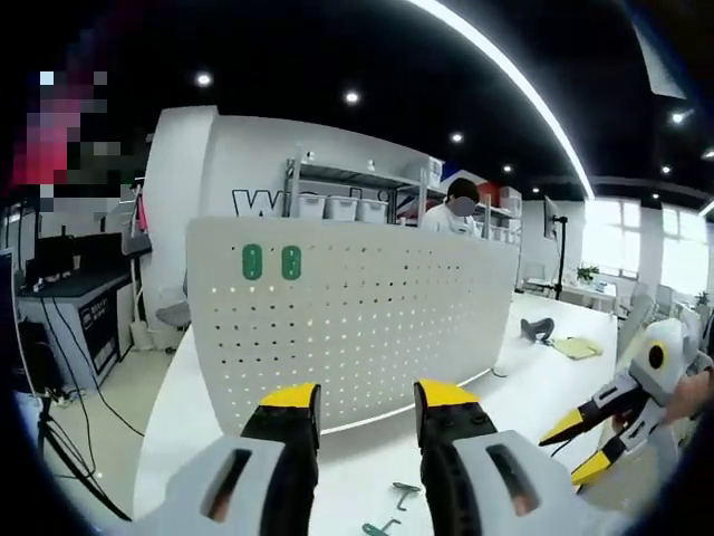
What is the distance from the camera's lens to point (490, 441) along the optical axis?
0.045 metres

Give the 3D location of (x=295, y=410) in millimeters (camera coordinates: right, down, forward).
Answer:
(-28, 57, 83)

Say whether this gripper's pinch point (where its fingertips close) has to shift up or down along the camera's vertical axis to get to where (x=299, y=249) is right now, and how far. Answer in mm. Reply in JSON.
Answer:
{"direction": "up", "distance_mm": 81}

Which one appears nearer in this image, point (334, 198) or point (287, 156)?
point (334, 198)

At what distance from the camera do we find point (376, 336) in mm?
375

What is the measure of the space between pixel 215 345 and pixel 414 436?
0.377 metres

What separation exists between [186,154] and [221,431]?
255.2 cm

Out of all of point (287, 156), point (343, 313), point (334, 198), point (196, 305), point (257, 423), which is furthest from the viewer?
point (287, 156)

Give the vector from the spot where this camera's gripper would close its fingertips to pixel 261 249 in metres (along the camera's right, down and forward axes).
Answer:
(-0.124, -0.080, 0.151)

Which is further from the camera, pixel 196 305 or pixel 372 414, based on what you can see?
pixel 372 414

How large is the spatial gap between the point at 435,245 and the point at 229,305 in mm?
341

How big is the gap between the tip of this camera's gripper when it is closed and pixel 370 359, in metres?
0.272

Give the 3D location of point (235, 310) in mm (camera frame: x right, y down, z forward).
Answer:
(-164, 48, 271)

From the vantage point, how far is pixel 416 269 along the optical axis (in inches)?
15.35

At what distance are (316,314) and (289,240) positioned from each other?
0.108 metres

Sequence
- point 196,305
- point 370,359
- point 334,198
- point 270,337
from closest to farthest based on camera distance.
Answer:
point 196,305
point 270,337
point 370,359
point 334,198

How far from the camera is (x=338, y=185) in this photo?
109.96 inches

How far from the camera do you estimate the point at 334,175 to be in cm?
245.6

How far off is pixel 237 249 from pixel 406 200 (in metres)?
3.251

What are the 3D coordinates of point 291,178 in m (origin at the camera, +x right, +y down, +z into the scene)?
(-0.789, -1.054, 2.378)

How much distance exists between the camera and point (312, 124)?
250.3 cm

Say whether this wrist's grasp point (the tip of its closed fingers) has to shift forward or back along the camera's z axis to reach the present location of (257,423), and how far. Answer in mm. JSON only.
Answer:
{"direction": "back", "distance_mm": 54}

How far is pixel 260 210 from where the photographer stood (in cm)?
241.1

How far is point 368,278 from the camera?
0.351 metres

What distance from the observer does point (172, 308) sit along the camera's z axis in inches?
64.60

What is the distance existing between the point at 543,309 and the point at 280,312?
63.69 inches

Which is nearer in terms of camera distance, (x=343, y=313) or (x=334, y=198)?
(x=343, y=313)
